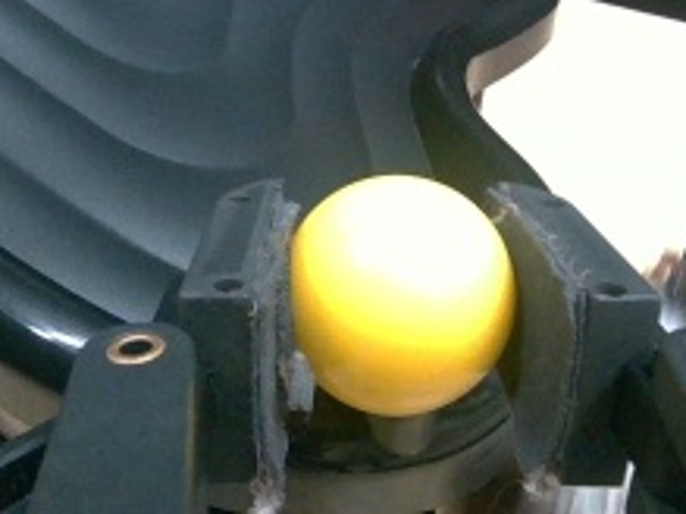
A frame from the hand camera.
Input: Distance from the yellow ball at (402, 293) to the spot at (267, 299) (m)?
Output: Around 0.018 metres.
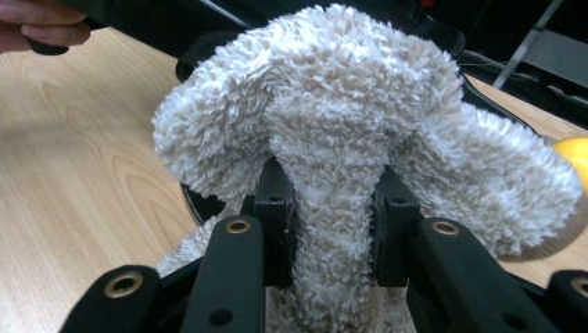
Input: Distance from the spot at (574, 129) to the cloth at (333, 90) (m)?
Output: Around 0.486 metres.
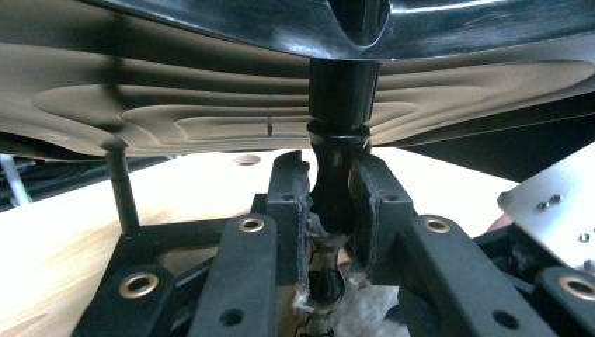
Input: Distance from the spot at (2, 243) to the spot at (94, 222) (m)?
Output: Around 0.079 metres.
